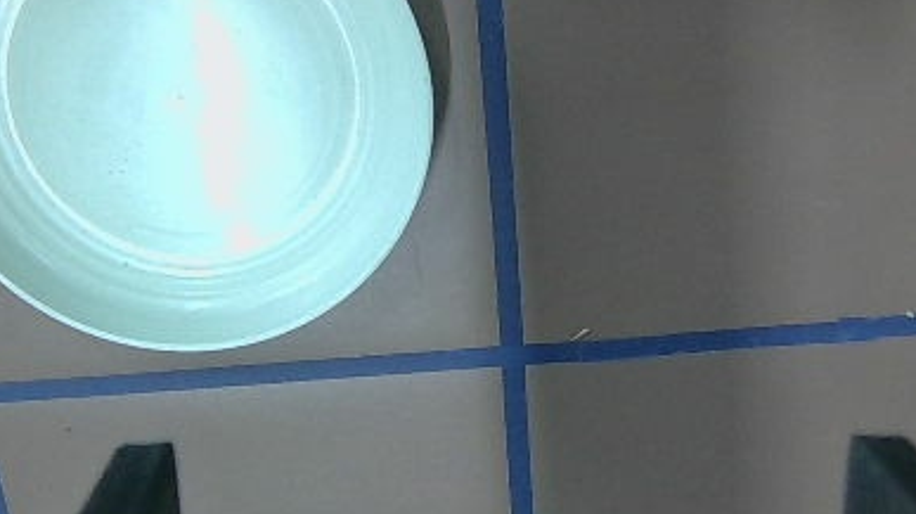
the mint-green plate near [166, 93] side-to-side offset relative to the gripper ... 12.0 centimetres to the left
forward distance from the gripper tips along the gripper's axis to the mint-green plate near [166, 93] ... 27.5 centimetres
